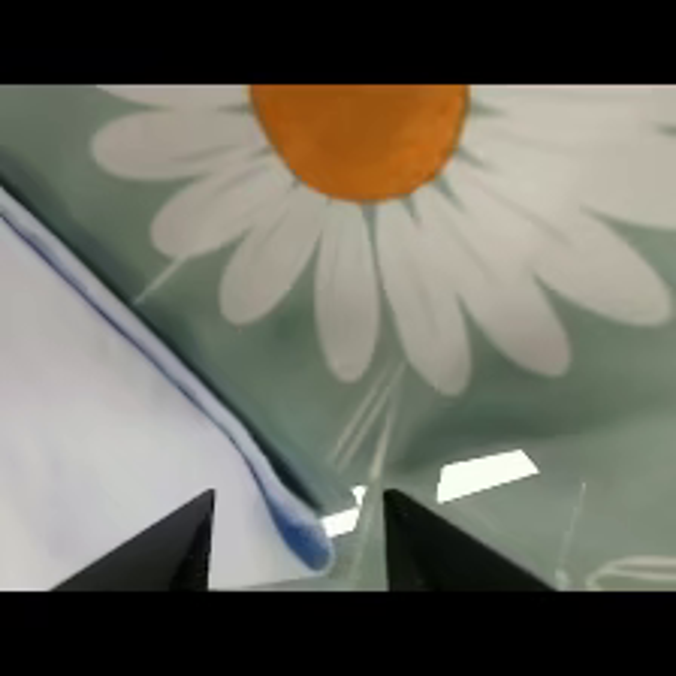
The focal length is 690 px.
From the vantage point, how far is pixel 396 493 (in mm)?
190

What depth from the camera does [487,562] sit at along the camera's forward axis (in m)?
0.143

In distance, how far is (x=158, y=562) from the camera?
5.61 inches

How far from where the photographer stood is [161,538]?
155mm
